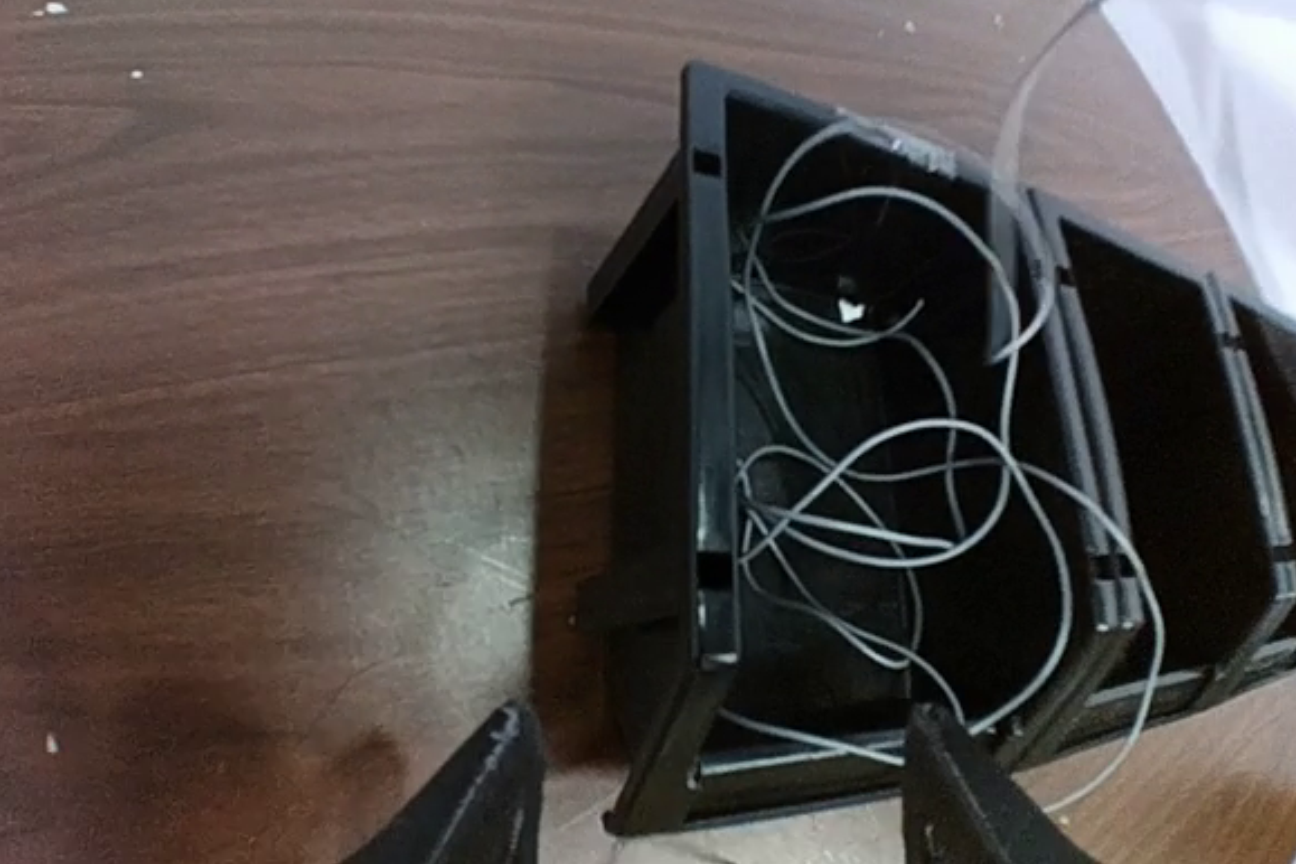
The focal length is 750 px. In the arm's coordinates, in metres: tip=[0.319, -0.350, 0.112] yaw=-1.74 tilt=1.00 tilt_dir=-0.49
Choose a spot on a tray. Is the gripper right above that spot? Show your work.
Tray: at (708, 377)
Going straight down, the gripper lands at: (547, 731)
Error right in the picture ≈ 0.006 m
Error up in the picture ≈ 0.067 m
Picture right, in the arm's axes = (cos(yaw), sin(yaw)) = (cos(-1.74), sin(-1.74)) = (-0.168, -0.986)
Picture up, in the arm's axes = (-sin(yaw), cos(yaw)) = (0.986, -0.168)
Move = error right × picture right + error up × picture up = 0.006 × (-0.168, -0.986) + 0.067 × (0.986, -0.168) = (0.065, -0.017) m
Target = tip + move = (0.319, -0.350) + (0.065, -0.017) = (0.384, -0.367) m
Distance to move = √(0.065² + (-0.017)²) = 0.067 m
Lined up (within 0.02 m)? 0.067 ≥ 0.02, so no
